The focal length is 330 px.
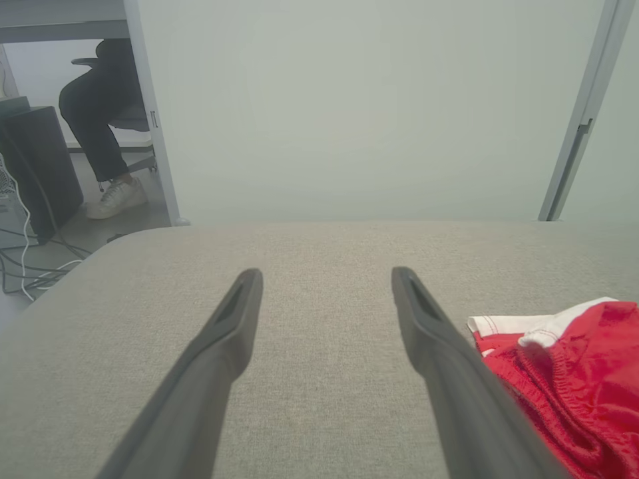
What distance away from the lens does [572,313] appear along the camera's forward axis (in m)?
0.239

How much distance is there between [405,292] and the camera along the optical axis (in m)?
0.091

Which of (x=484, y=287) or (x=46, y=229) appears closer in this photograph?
(x=484, y=287)

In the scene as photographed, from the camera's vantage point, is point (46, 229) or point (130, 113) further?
point (130, 113)

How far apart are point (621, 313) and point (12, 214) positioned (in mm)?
1584

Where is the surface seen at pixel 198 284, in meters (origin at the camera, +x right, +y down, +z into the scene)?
(-0.135, 0.050, 0.366)

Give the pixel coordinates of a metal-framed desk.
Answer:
(26, 27)

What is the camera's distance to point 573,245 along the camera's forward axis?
1.455ft

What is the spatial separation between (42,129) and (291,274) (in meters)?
1.466

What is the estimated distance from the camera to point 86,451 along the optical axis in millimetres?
207

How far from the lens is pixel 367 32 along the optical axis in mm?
681

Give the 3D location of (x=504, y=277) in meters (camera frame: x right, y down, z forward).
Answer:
(0.214, 0.044, 0.366)

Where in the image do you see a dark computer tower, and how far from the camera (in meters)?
(36, 167), 1.200 meters

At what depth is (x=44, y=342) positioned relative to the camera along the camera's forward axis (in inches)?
11.83

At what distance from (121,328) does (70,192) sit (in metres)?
1.573

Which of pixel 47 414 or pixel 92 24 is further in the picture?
pixel 92 24

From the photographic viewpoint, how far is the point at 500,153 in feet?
2.581

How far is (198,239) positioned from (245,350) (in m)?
0.428

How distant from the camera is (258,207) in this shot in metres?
0.857
